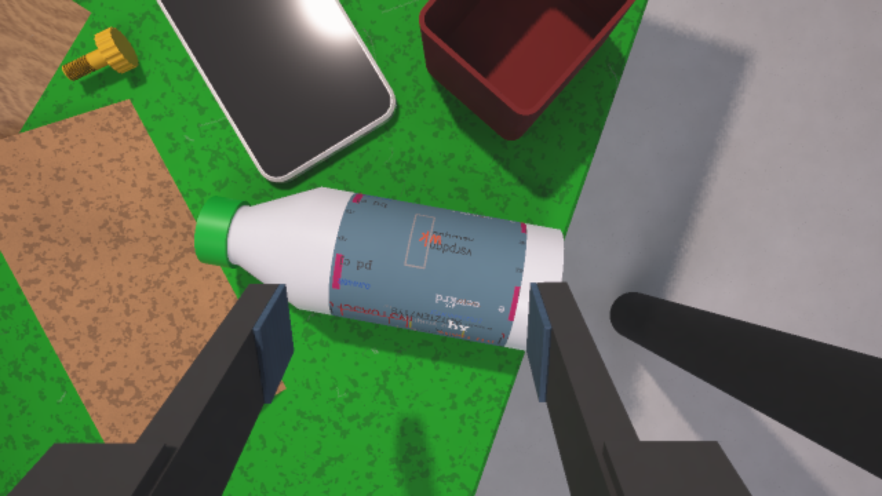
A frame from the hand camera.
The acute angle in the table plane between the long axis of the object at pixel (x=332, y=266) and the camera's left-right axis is 10°.
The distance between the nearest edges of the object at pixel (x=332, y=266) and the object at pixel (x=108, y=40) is 79 millimetres.
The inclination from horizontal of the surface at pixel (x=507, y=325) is 35°.
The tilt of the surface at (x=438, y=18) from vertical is 0°.
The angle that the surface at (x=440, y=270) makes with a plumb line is 86°.
